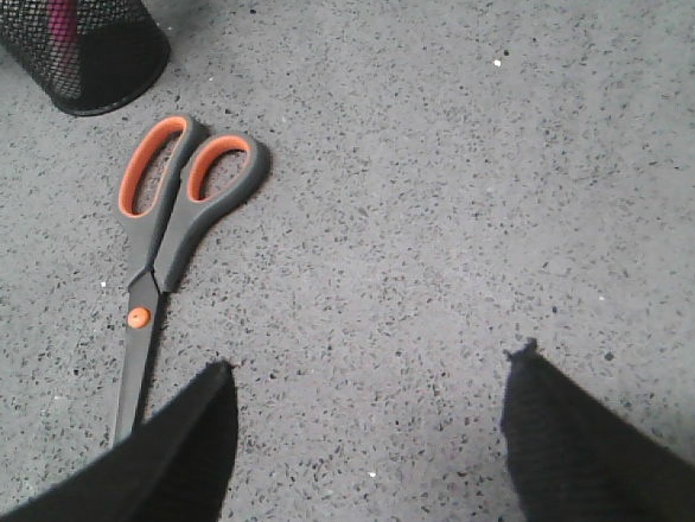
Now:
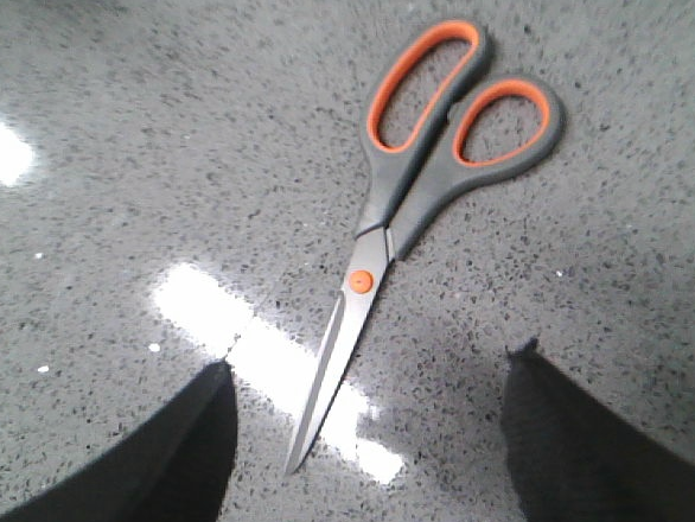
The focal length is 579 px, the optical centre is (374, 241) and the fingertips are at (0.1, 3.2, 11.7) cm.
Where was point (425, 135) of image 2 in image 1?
[165, 194]
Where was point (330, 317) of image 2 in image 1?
[122, 360]
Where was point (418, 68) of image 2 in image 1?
[155, 161]
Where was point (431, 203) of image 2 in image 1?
[181, 237]
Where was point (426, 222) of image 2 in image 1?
[184, 255]
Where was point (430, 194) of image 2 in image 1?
[179, 232]
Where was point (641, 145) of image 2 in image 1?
[325, 149]
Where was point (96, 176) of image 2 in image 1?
out of view
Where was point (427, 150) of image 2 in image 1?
[171, 204]
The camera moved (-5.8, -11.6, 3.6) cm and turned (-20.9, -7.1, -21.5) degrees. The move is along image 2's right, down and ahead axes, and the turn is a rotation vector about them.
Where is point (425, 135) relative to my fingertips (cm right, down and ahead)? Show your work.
In image 1: (165, 194)
Lens distortion: small
Corrected for the turn = (165, 194) rotated by (20.9, 7.1, 21.5) degrees = (297, -95)
Parallax in y = -95 - 135 = -230 px
Pixels from centre = -95 - 241 = -336 px
Depth = (focal length * move down - pixels from centre * move ahead) / parallax = (579 * (-11.6) - (-336) * 3.6) / (-230) = (-6716.4 - (-1209.6)) / (-230) = -5506.8 / (-230) = 23.9 cm
Right of the camera = (x - centre x) * depth / focal length = (425 - 374) * 23.9 / 579 = 2.1 cm
Down from the camera = (y - centre y) * depth / focal length = (135 - 241) * 23.9 / 579 = -4.4 cm
From the fingertips = (right, down, depth) - fingertips = (2.1, -4.4, 23.9) - (0.1, 3.2, 11.7) = (2.0, -7.6, 12.2) cm
If I closed now, would that point be between the fingertips? no
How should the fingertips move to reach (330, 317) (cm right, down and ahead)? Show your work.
In image 1: (122, 360)
Lens distortion: small
Corrected for the turn = (122, 360) rotated by (20.9, 7.1, 21.5) degrees = (213, 65)
Parallax in y = 65 - 317 = -252 px
Pixels from centre = 65 - 241 = -176 px
Depth = (focal length * move down - pixels from centre * move ahead) / parallax = (579 * (-11.6) - (-176) * 3.6) / (-252) = (-6716.4 - (-633.6)) / (-252) = -6082.8 / (-252) = 24.1 cm
Right of the camera = (x - centre x) * depth / focal length = (330 - 374) * 24.1 / 579 = -1.8 cm
Down from the camera = (y - centre y) * depth / focal length = (317 - 241) * 24.1 / 579 = 3.2 cm
From the fingertips = (right, down, depth) - fingertips = (-1.8, 3.2, 24.1) - (0.1, 3.2, 11.7) = (-1.9, 0.0, 12.4) cm
If I closed now, would that point be between the fingertips? no
